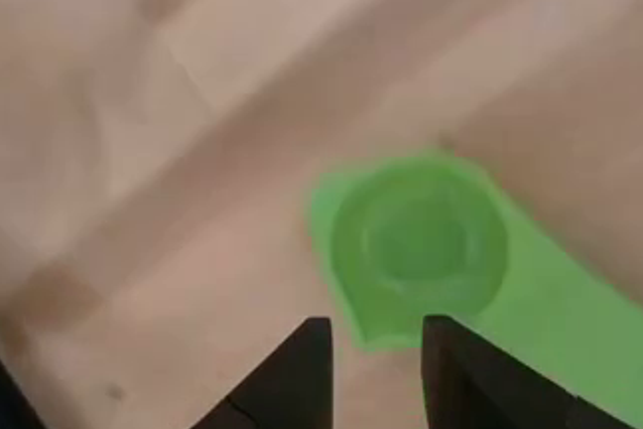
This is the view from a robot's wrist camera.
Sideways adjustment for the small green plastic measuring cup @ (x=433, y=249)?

Right 26 mm.

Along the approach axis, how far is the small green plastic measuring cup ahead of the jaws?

91 mm.

